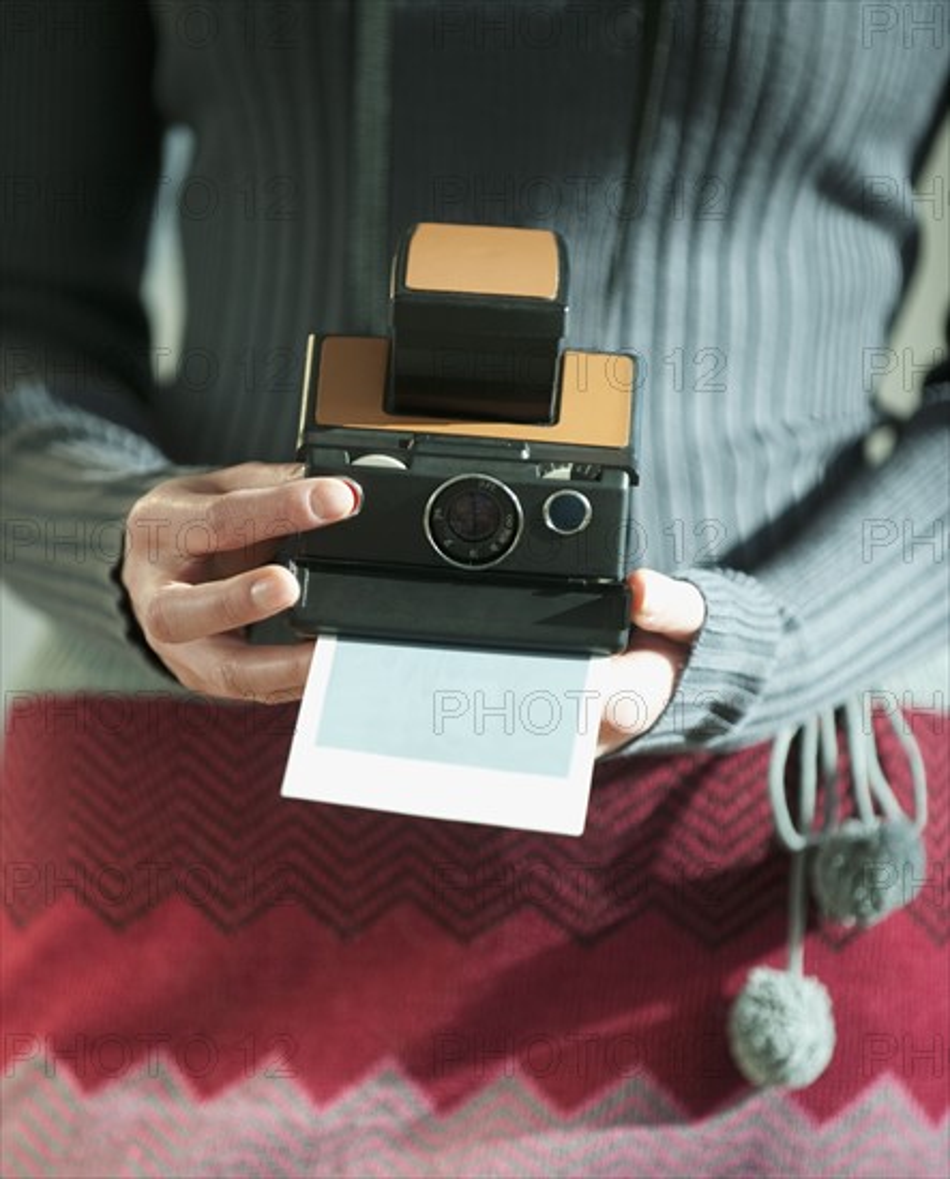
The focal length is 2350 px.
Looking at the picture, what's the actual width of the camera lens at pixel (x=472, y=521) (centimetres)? ~2.9 cm.
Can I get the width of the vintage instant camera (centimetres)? ~10.1 cm.
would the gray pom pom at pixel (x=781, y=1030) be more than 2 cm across Yes.
